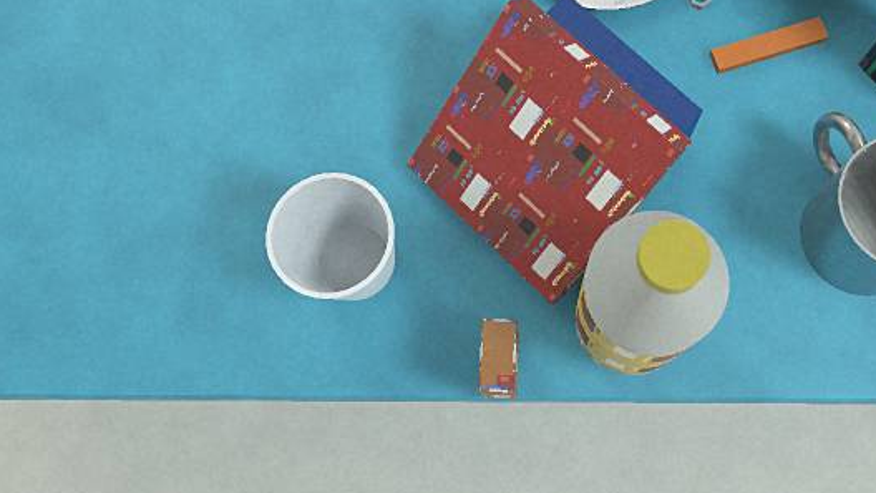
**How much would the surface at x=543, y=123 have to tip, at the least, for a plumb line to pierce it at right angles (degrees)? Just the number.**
43

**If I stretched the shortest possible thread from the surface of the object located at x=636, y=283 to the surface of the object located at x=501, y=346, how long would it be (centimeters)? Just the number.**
3.6

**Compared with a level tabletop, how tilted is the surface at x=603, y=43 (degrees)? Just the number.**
0

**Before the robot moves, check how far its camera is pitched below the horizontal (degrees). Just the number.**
77

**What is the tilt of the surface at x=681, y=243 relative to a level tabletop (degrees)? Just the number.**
0

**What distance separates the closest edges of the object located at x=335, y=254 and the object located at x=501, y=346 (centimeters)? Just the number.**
6.2

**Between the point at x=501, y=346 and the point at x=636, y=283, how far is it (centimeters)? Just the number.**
12.5

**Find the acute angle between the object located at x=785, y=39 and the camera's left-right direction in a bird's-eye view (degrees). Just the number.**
16

